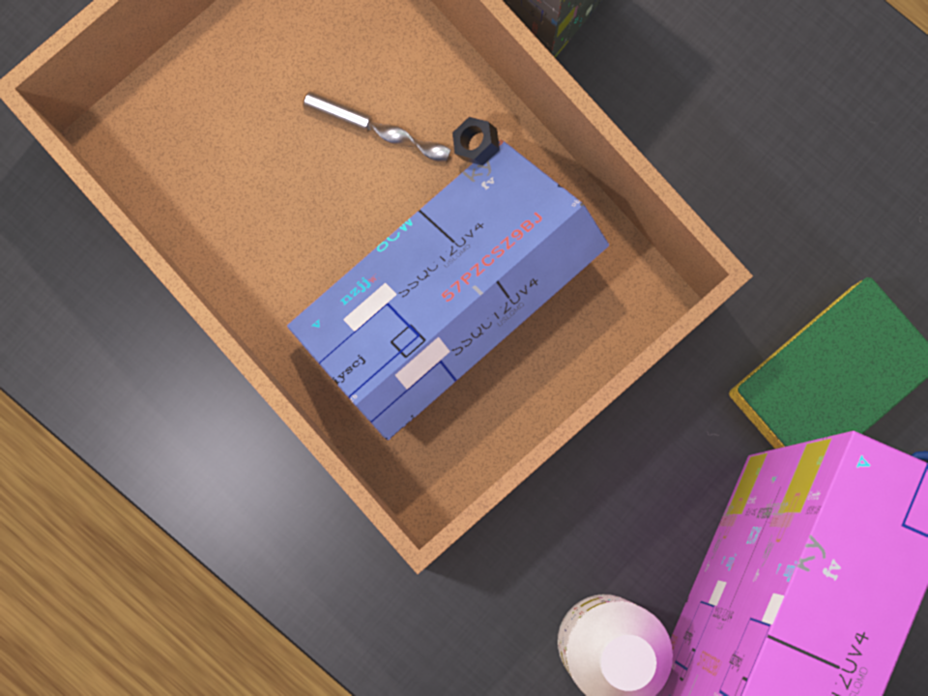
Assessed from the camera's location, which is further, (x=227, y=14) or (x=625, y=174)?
(x=227, y=14)

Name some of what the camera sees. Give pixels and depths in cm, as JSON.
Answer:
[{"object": "box", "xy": [448, 287], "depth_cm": 104.8}, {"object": "nut", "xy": [466, 136], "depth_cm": 110.2}]

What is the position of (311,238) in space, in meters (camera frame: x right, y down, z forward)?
(-0.099, -0.072, 1.130)

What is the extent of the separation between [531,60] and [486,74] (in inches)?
4.48

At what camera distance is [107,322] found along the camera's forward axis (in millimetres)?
1128

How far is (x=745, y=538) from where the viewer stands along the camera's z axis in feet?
3.236

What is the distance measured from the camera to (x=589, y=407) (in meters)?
1.002

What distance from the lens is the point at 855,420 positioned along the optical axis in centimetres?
108.1

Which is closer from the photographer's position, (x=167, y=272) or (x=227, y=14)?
(x=167, y=272)

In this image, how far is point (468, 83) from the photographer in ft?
3.742

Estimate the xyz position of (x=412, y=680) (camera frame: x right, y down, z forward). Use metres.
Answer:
(-0.033, 0.212, 1.105)

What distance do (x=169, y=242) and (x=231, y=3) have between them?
164 mm

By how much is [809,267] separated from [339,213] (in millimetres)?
309

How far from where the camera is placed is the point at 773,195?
1.136 metres

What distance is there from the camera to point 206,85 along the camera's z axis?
1141 millimetres

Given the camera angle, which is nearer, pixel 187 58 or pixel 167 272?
pixel 167 272

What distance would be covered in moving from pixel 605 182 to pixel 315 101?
0.196 m

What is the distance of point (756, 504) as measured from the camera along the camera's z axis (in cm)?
100.3
